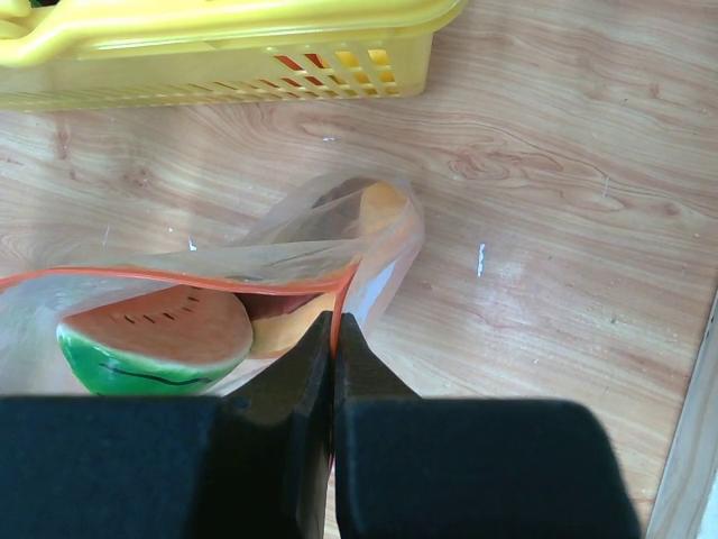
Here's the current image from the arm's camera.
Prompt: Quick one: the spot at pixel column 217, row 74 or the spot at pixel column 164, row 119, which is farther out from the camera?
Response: The spot at pixel column 164, row 119.

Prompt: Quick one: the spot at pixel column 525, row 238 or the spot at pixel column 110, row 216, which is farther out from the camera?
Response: The spot at pixel column 110, row 216.

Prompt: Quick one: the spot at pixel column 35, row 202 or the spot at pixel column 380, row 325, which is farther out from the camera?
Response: The spot at pixel column 35, row 202.

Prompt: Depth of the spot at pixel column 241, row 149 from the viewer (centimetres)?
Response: About 37.6 cm.

